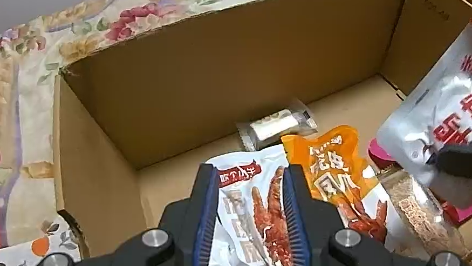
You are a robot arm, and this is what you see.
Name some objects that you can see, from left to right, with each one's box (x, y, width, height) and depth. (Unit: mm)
- clear plastic snack packet: [237, 99, 80, 53], 281 mm
- orange snack packet: [282, 125, 97, 82], 242 mm
- pink round container: [368, 139, 28, 31], 254 mm

